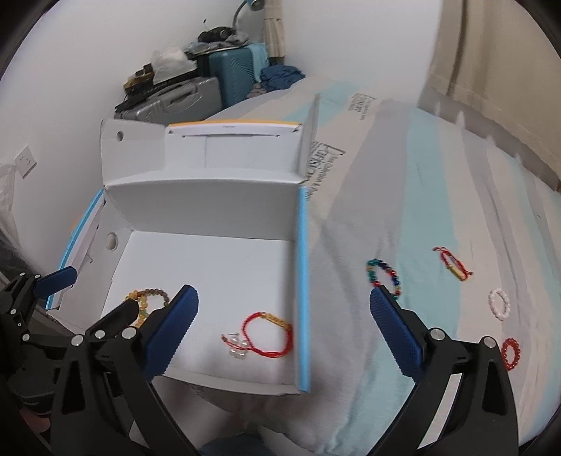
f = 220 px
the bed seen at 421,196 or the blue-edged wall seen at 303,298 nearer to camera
blue-edged wall

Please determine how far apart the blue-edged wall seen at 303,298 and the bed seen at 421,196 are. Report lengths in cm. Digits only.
44.8

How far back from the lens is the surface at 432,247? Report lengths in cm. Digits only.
35.6

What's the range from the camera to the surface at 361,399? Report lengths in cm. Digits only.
20.2

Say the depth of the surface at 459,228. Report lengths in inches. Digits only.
15.6

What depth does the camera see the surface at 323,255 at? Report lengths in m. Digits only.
0.343

